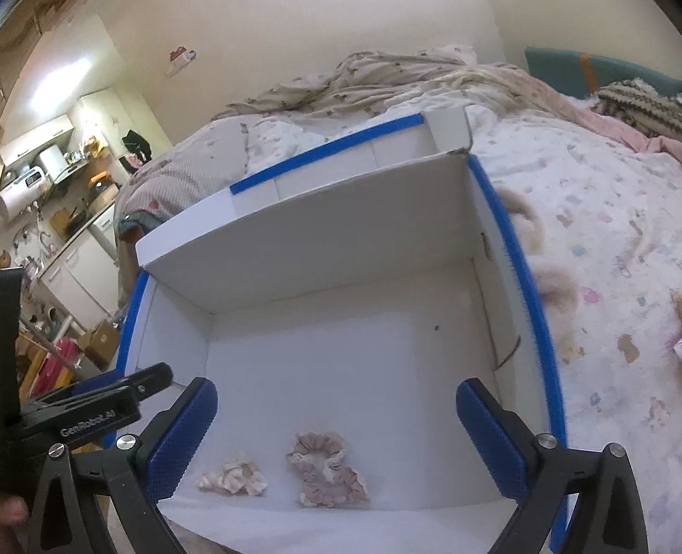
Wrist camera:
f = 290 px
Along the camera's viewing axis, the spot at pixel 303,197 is 8 in out.
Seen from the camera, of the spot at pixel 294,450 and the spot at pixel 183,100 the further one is the spot at pixel 183,100.
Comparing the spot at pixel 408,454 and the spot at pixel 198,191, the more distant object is the spot at pixel 198,191.
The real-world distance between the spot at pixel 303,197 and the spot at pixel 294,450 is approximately 8 in.
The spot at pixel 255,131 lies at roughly 37 in from the camera.
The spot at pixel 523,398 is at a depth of 5 in.
